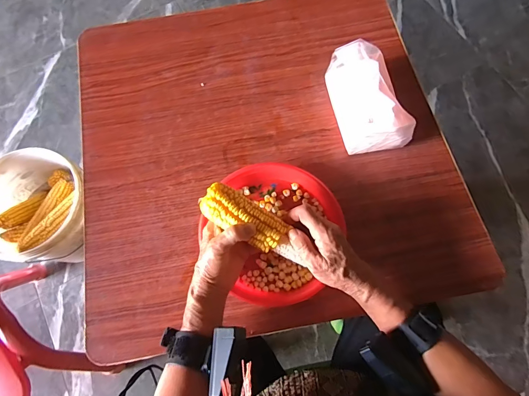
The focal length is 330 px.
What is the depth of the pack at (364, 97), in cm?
52.3
